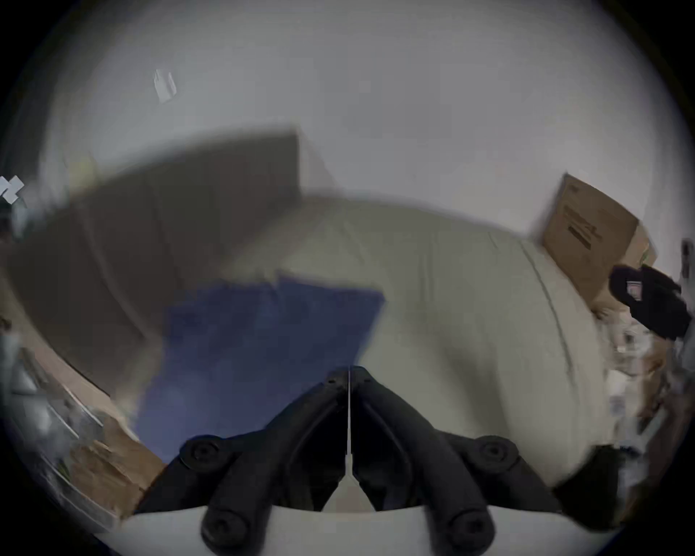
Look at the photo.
Tell me the distance from the camera to pixel 406,363. In centimetres, please. Answer in a sentence. Pixel 406,363 lies at roughly 31.0 centimeters from the camera.
I want to know how far pixel 313,335 is from the camera. In centimetres, please. Answer in a sentence. The distance between the lens and pixel 313,335 is 33.2 centimeters.
i need the depth for pixel 321,246
In centimetres, please. Answer in a sentence. Measured from the camera, pixel 321,246 is 53.5 centimeters away.
Estimate the camera's range to pixel 441,358. In centimetres, please. Answer in a sentence. The camera is separated from pixel 441,358 by 32.1 centimeters.
Find the distance between pixel 406,363 and pixel 313,335. In centimetres, please. Answer in a sentence. Between pixel 406,363 and pixel 313,335, the distance is 16.1 centimeters.
